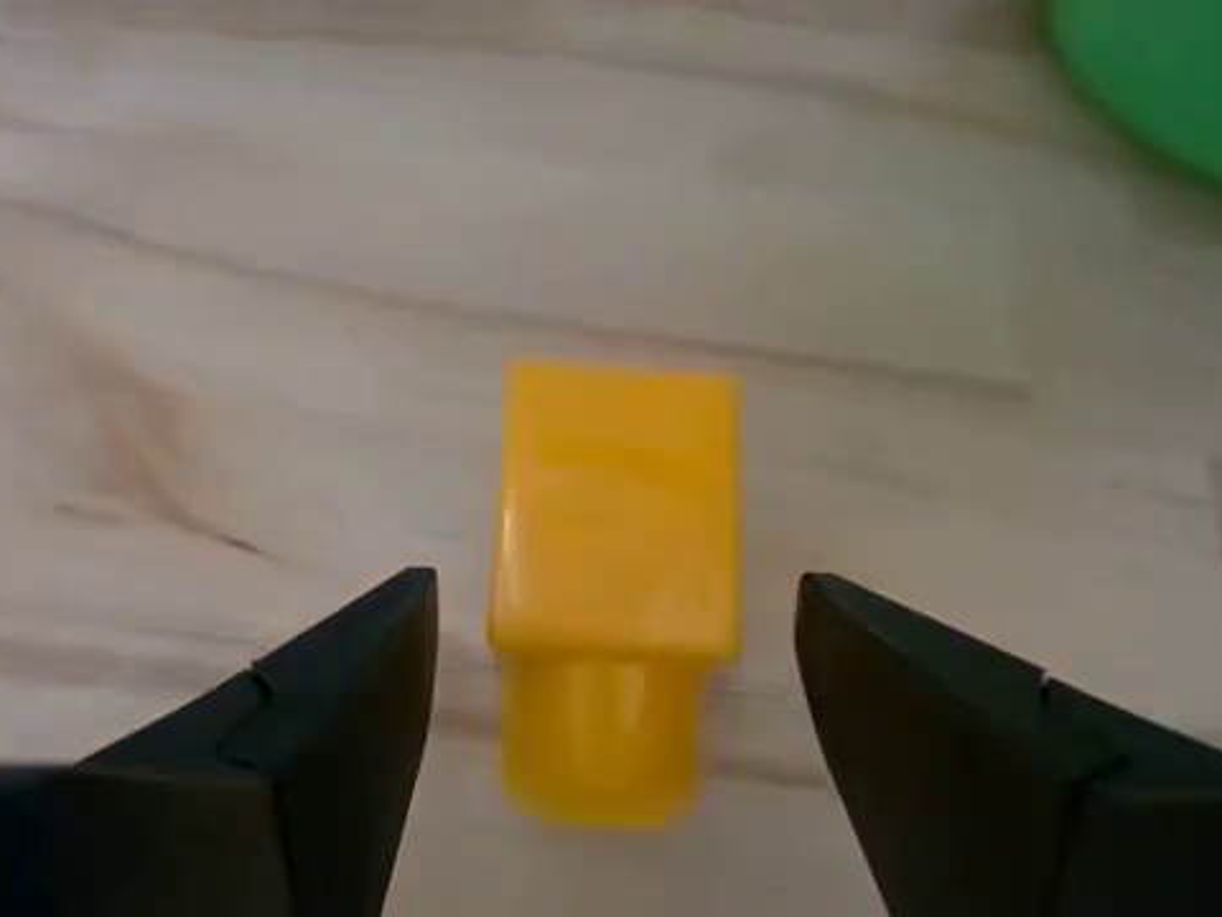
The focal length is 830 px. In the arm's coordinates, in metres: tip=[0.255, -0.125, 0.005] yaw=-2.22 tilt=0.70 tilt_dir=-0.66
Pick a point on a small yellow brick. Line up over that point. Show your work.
Small yellow brick: at (614, 574)
Where the gripper would land: (623, 601)
Gap right in the picture ~ -0.001 m
Gap up in the picture ~ 0.003 m
Picture right, in the arm's axes = (cos(yaw), sin(yaw)) = (cos(-2.22), sin(-2.22)) = (-0.605, -0.797)
Picture up, in the arm's axes = (-sin(yaw), cos(yaw)) = (0.797, -0.605)
Move = gap right * picture right + gap up * picture up = -0.001 * (-0.605, -0.797) + 0.003 * (0.797, -0.605) = (0.003, -0.001) m
Target = tip + move = (0.255, -0.125) + (0.003, -0.001) = (0.258, -0.126) m
Length of the move = sqrt(0.003**2 + (-0.001)**2) = 0.003 m
Lined up already (within 0.02 m)? 0.003 < 0.02, so yes
